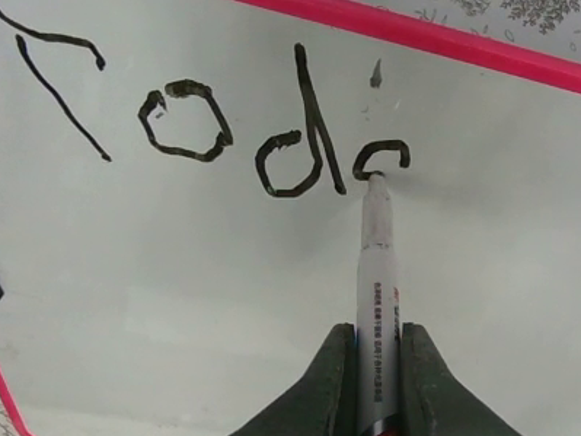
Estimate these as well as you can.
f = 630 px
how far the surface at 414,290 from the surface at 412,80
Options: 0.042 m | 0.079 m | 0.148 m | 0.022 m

0.079 m

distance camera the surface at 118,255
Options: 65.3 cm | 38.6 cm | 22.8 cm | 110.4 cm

22.8 cm

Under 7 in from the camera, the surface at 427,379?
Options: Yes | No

Yes

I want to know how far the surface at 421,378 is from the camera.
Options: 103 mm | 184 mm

103 mm

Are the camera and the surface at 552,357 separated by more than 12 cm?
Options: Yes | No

Yes

